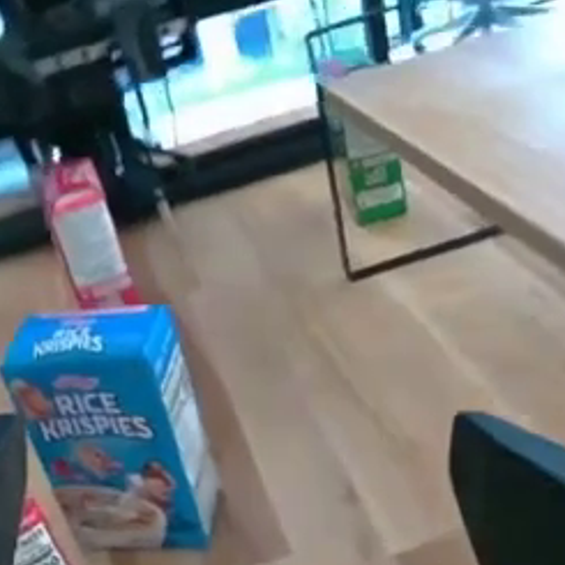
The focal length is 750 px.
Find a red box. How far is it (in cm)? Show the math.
Position in the image: (77, 211)
Edge pixels: (57, 246), (113, 227)
Span in pixels = sqrt((113 - 57)^2 + (246 - 227)^2) = 59 px
Physical span: about 4.0 cm
Distance from the camera = focal length * physical span / span in pixels = 750 * 4.0 / 59 = 50.8 cm
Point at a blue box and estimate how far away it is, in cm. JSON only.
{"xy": [98, 379], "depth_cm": 33.2}
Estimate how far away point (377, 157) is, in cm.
59.7
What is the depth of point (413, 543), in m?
0.350
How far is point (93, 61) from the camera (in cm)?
53.7
